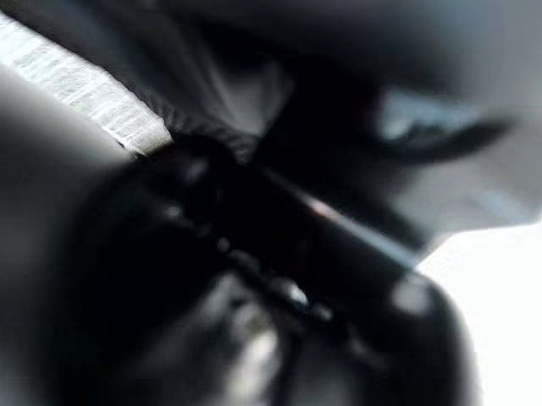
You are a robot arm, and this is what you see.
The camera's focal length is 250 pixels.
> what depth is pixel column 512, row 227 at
0.061 m
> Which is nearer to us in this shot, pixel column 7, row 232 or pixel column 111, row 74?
Pixel column 7, row 232
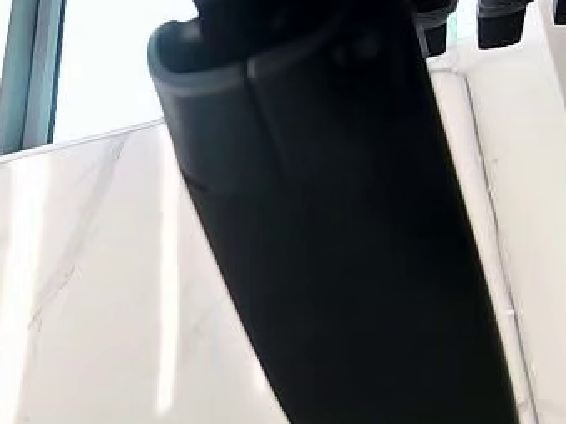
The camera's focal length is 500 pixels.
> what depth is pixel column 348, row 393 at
0.061 m
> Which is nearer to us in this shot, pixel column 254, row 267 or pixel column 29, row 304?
Pixel column 254, row 267
